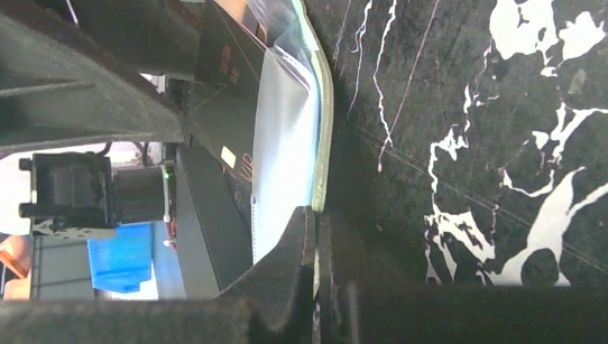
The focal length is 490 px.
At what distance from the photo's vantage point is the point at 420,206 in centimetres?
12.1

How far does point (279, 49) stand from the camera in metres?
0.177

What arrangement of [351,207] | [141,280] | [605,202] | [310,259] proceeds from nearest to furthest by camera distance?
[605,202]
[310,259]
[351,207]
[141,280]

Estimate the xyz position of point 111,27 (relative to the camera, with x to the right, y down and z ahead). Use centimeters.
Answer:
(-8.2, -6.2, 20.7)

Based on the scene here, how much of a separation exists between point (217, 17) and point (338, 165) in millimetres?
79

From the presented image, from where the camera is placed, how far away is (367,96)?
0.464ft

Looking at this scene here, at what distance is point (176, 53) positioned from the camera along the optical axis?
20.7cm

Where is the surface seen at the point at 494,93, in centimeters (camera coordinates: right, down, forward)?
(3.8, -1.6, 9.4)

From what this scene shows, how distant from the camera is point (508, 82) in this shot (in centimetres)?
9.0

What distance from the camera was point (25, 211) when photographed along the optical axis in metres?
0.456

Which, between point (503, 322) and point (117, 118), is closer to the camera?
point (503, 322)

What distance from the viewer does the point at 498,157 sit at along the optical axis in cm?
9.4

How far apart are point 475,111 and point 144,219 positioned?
0.484 meters

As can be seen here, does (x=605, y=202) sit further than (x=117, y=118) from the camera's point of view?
No

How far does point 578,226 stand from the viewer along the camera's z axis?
0.259 feet

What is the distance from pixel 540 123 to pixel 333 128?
0.283ft

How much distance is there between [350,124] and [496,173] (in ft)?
0.208

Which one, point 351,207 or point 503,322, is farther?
point 351,207

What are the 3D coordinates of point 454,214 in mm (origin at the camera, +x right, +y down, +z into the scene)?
(34, 10, 109)

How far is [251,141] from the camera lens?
20.8cm

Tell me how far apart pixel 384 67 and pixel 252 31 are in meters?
0.073

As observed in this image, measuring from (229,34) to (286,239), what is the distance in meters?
0.102

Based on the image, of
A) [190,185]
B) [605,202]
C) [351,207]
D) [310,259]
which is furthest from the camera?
[190,185]
